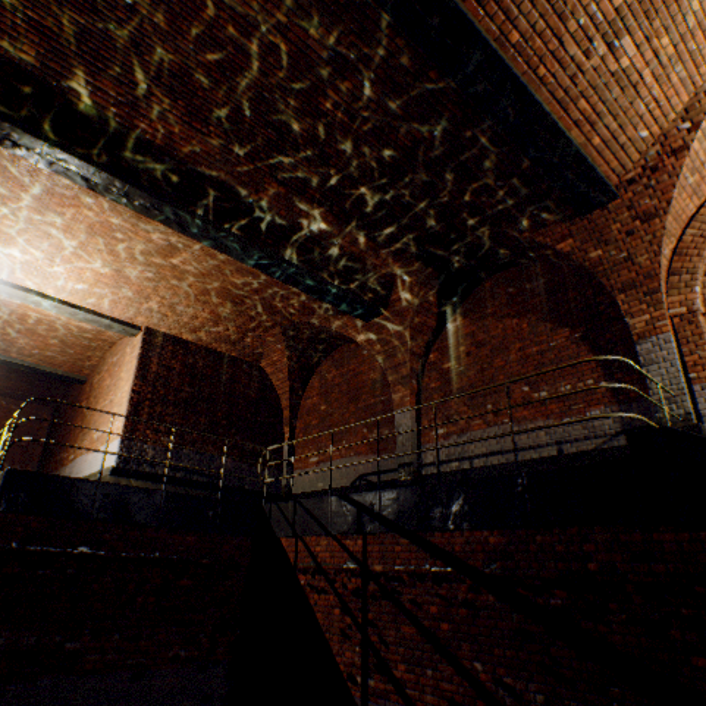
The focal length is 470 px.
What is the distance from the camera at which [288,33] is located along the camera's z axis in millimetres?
5794

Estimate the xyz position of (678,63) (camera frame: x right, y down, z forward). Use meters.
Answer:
(4.03, -3.60, 6.41)

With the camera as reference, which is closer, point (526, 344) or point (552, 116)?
point (552, 116)

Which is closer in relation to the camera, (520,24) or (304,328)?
(520,24)

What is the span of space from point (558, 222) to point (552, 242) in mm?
367

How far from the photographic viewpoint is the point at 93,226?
29.4ft

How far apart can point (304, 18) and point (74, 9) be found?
281cm

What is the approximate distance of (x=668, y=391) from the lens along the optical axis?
7.20 m

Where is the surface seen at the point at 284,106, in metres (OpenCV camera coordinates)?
(-1.02, -3.53, 6.79)

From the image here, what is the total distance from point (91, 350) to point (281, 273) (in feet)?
27.0

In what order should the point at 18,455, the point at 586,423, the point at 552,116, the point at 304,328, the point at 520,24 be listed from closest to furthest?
the point at 520,24, the point at 552,116, the point at 586,423, the point at 304,328, the point at 18,455

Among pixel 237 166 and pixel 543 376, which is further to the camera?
pixel 543 376

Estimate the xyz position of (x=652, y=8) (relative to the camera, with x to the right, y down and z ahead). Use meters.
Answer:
(3.35, -3.90, 5.81)

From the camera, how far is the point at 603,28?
5905 millimetres

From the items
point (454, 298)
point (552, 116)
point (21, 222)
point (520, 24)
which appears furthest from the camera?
point (454, 298)

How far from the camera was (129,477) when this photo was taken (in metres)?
10.5

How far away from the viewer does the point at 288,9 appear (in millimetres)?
5513

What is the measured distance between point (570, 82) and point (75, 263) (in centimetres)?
973

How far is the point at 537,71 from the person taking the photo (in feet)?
20.2

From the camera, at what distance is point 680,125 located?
7105 mm

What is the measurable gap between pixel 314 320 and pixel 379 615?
709 cm

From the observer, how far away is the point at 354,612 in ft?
24.9

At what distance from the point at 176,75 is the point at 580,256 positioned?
7001 millimetres
